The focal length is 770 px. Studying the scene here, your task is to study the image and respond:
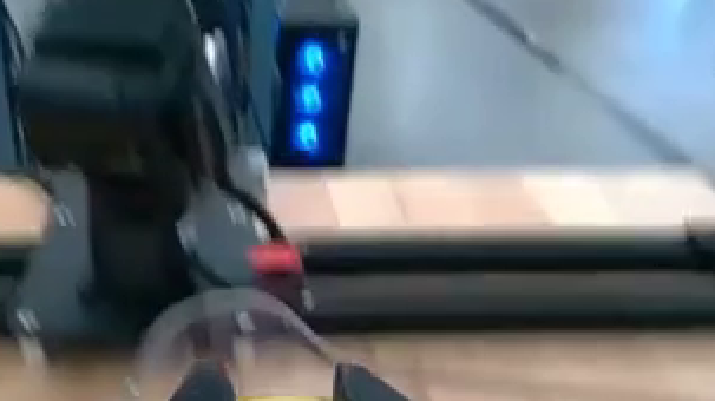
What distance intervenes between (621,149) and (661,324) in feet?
7.95

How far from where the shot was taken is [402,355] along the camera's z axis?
39.7 cm

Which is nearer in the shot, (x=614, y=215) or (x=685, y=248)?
(x=685, y=248)

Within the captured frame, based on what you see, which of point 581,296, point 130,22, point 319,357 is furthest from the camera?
point 581,296

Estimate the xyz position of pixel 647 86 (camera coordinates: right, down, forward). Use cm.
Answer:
(109.3, -43.1, 325.4)

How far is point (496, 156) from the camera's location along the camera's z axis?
2.64m

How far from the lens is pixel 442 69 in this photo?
3.27 meters

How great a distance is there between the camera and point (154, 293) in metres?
0.38

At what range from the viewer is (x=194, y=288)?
0.39 m

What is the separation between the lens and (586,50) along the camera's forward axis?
11.654ft

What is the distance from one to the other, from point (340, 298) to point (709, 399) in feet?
0.59

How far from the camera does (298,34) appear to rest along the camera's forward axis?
220.0 centimetres

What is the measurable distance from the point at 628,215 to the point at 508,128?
2.32 metres

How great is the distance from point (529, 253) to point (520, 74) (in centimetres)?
290.9

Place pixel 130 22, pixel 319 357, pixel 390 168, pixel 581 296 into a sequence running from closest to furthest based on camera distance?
pixel 130 22 < pixel 319 357 < pixel 581 296 < pixel 390 168

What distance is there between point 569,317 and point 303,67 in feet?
6.22

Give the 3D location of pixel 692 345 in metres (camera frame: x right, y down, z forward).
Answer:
(0.171, 0.077, 0.429)

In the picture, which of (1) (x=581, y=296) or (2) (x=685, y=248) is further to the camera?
(2) (x=685, y=248)

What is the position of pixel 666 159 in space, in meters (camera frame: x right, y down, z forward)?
(0.972, -0.124, 2.701)

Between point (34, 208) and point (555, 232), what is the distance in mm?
335

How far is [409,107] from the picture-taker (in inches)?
115.46

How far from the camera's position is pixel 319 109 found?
7.643 feet

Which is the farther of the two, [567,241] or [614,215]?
[614,215]
